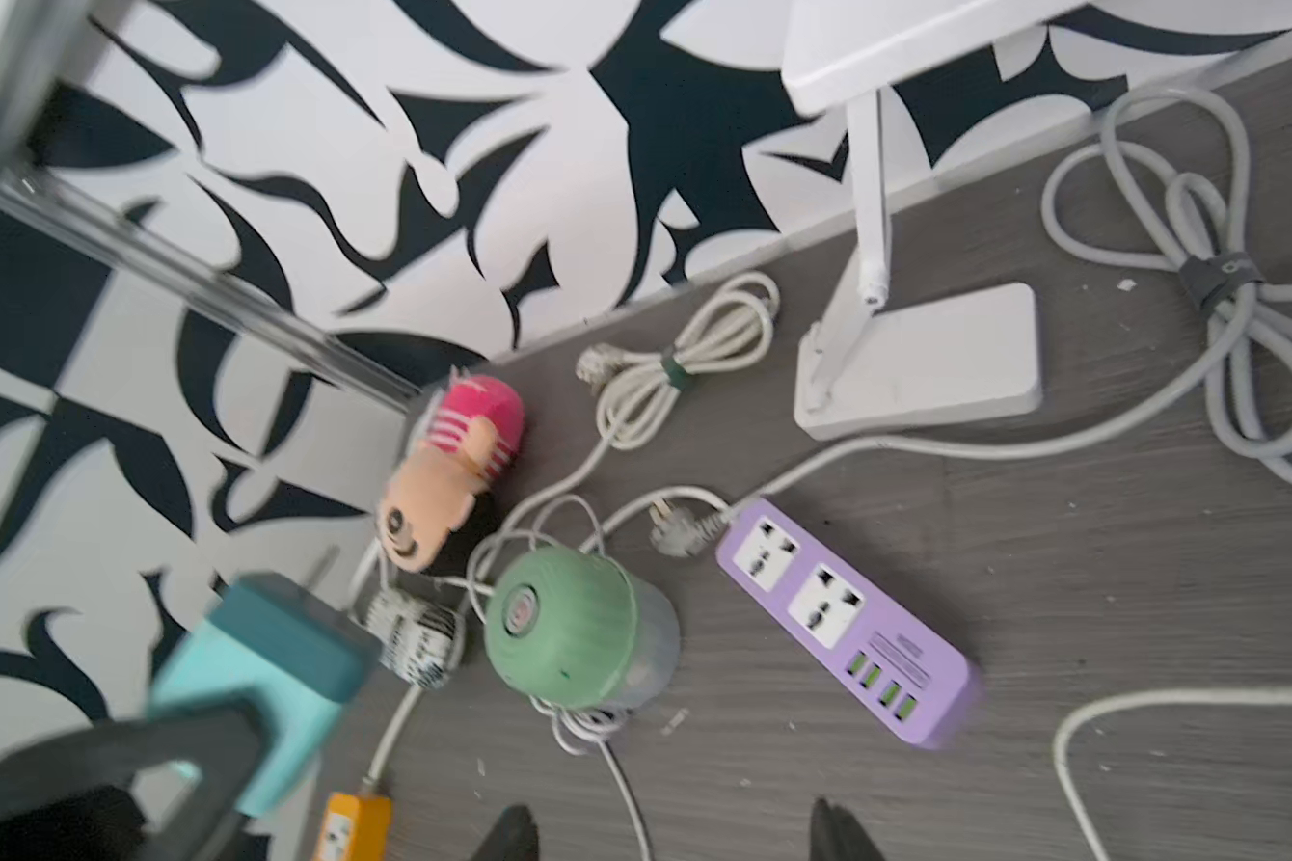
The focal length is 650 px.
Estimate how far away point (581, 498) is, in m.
0.540
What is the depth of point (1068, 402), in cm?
35.0
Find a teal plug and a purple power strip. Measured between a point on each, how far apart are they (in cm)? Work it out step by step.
Teal plug: at (277, 648), depth ≈ 15.9 cm
Purple power strip: at (913, 681), depth ≈ 31.8 cm
Difference across the image ≈ 22.0 cm
Depth difference = 31.8 - 15.9 = 15.9 cm
Total distance = √(difference across the image² + depth difference²) = √(22.0² + 15.9²) = 27.1 cm
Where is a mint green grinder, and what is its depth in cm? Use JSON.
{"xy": [578, 624], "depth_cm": 36.2}
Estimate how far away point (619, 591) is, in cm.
39.1
